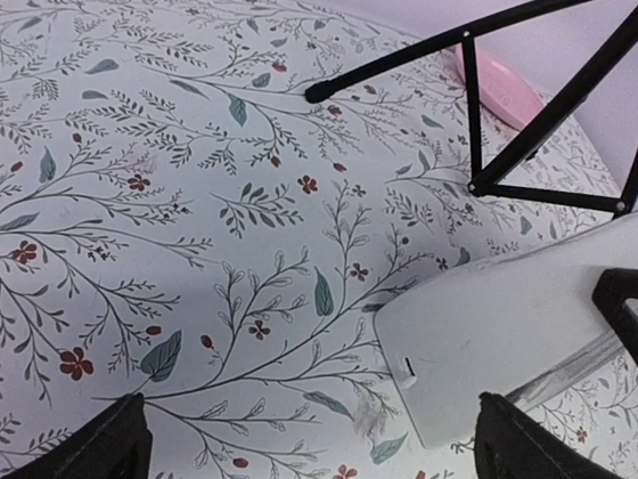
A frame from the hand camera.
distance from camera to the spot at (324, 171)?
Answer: Estimated at 0.31 metres.
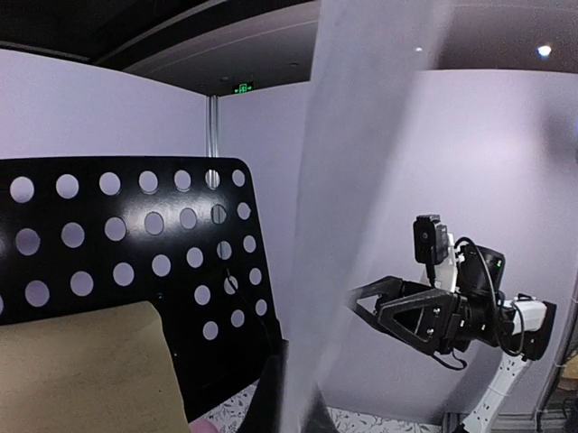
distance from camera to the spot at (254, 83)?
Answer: Estimated at 3.64 metres.
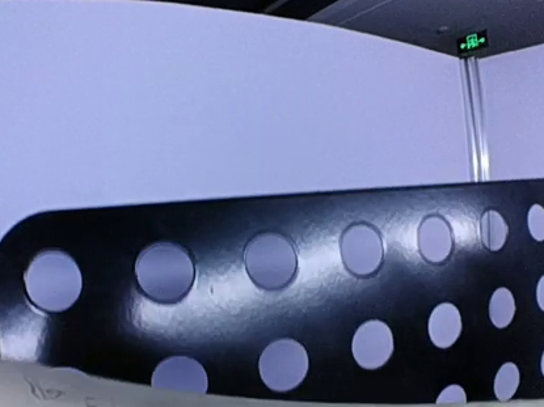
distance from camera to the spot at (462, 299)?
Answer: Estimated at 0.21 metres.
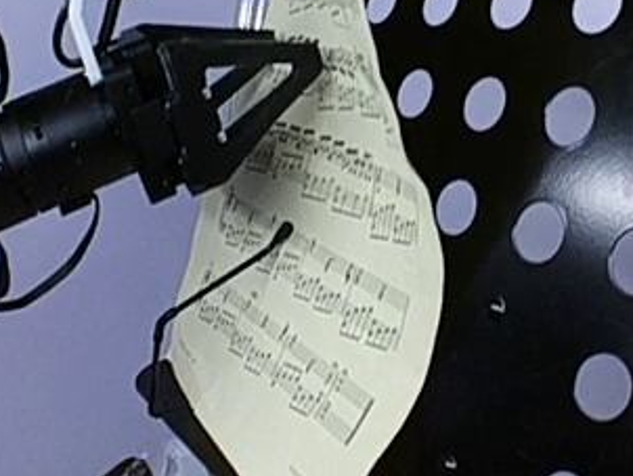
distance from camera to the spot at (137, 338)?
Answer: Estimated at 0.96 metres.
